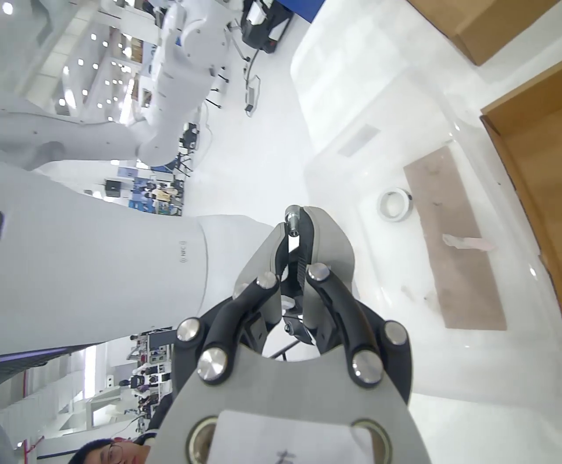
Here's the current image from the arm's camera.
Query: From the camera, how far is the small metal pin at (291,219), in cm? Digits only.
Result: 12.5
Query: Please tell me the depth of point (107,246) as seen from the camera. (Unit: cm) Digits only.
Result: 29.3
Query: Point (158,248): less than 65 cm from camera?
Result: Yes
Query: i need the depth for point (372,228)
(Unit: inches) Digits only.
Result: 13.4
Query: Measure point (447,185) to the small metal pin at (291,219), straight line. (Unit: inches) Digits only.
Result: 9.5
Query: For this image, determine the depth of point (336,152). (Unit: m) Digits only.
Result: 0.309
